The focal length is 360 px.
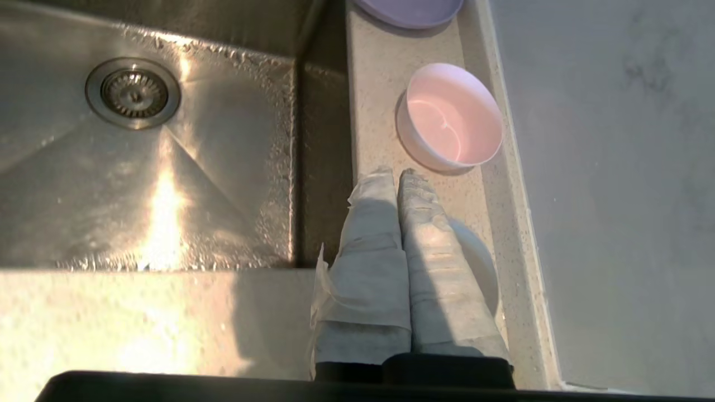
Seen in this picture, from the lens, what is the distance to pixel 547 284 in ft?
1.290

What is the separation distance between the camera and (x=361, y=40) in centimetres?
41.4

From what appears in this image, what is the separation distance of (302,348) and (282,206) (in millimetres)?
291

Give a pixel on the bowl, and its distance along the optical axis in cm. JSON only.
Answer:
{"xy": [453, 126], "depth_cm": 42.1}

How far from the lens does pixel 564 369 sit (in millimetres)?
371

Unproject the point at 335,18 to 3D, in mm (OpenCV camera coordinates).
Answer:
(-27, -234, 454)

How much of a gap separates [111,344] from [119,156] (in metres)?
0.333

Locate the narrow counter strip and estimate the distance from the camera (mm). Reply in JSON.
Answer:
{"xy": [380, 101], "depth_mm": 398}

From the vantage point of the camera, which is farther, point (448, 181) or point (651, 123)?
point (448, 181)

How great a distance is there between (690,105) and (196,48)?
0.619 m

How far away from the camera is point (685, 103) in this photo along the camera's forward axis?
28.1cm

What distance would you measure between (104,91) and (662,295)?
2.252ft

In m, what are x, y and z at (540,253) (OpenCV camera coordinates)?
(0.204, 0.056, 0.398)

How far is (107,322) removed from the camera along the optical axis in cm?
24.6

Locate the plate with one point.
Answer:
(411,10)

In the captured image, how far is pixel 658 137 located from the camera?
29.9cm

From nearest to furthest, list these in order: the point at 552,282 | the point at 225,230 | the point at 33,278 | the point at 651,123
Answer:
1. the point at 33,278
2. the point at 651,123
3. the point at 552,282
4. the point at 225,230

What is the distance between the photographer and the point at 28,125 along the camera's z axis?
18.10 inches

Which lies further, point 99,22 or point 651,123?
point 99,22

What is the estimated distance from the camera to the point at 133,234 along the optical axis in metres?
0.463
